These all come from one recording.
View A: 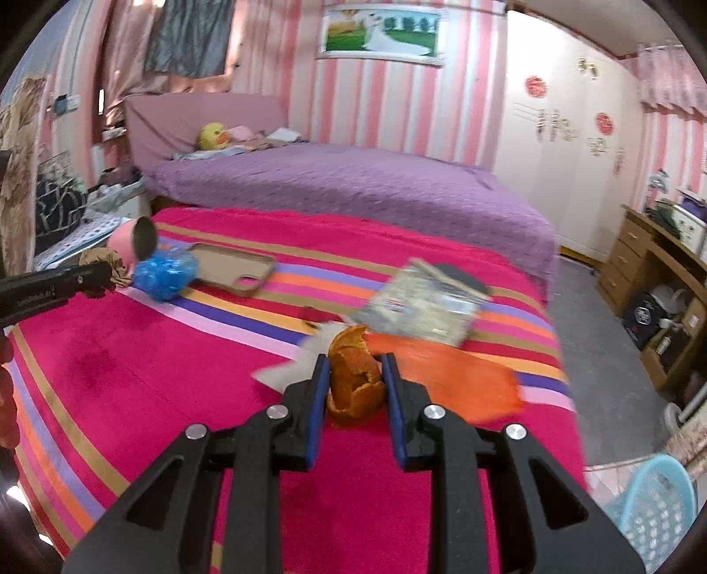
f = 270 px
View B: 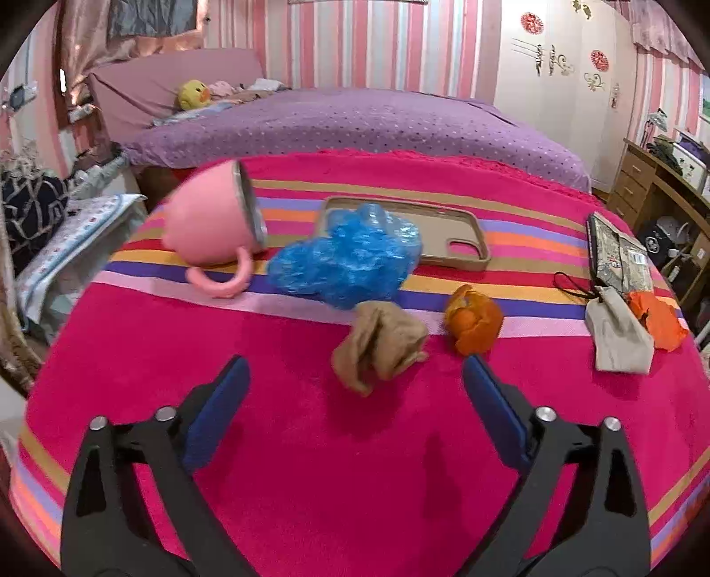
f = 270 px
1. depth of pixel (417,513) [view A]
12.4 cm.
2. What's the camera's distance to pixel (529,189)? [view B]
29.7 cm.
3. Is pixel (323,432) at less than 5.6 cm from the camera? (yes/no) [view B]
No.
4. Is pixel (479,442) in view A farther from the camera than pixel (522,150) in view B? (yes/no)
No.
